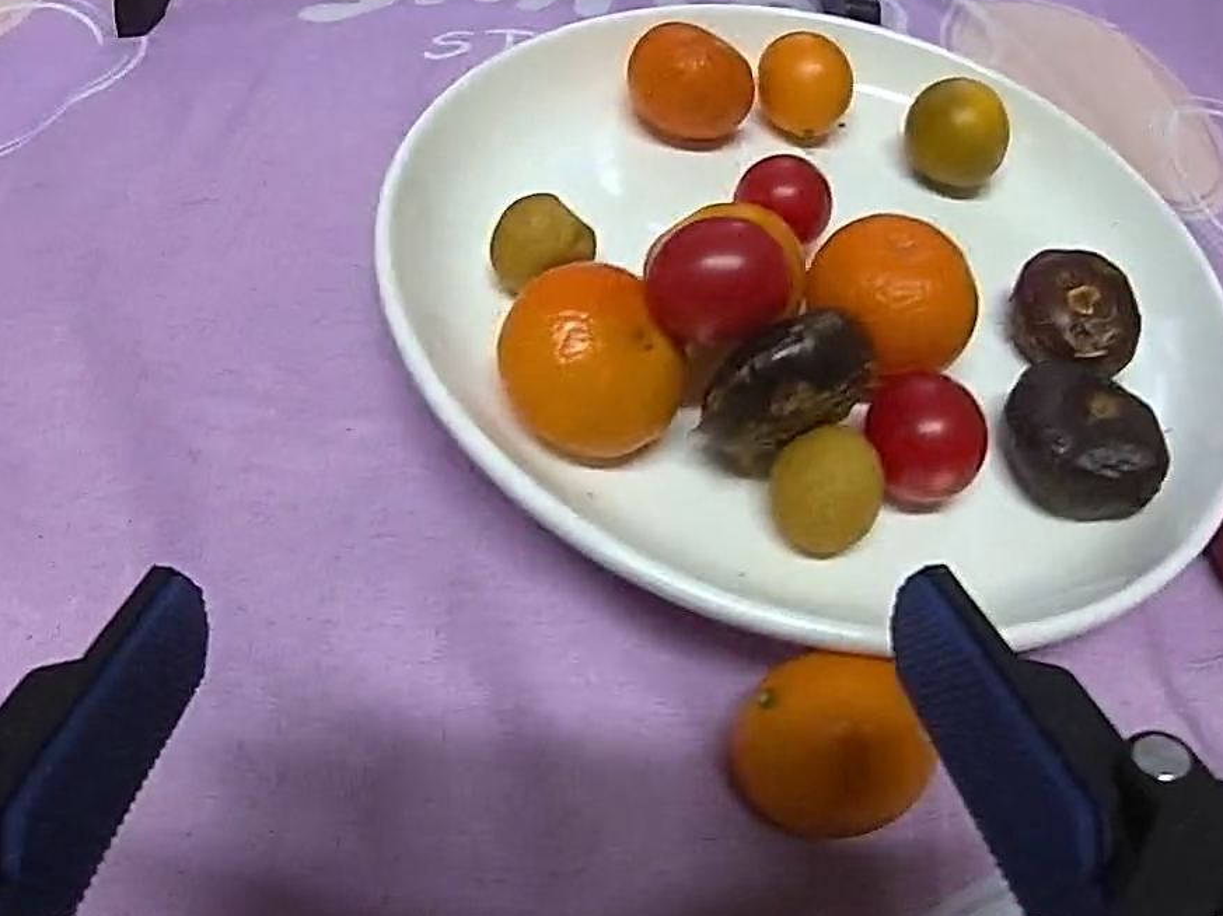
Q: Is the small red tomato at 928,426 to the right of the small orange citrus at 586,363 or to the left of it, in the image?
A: Right
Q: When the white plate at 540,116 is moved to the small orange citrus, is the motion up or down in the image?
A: Down
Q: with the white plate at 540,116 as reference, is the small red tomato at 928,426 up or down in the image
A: Down
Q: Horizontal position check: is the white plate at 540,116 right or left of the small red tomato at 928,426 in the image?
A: Left
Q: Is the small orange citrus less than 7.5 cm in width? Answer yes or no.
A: Yes
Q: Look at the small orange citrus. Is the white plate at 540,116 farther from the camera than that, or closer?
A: Farther
